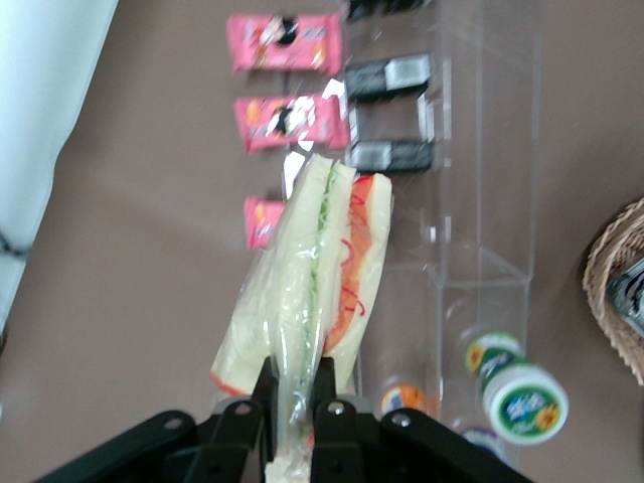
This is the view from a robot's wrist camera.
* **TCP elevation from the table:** 35.6 centimetres
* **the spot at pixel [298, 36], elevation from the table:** 6.6 centimetres
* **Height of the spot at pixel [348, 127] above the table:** 4.3 centimetres
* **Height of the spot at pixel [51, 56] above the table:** 4.3 centimetres
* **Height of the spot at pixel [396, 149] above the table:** 14.3 centimetres
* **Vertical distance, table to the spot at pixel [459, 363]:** 14.3 centimetres
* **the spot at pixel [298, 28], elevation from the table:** 6.6 centimetres
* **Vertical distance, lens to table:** 49.5 centimetres
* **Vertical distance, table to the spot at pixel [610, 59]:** 0.0 centimetres
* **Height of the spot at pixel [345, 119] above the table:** 4.7 centimetres
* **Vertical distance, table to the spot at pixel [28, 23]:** 6.5 centimetres
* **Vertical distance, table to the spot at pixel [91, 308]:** 0.0 centimetres
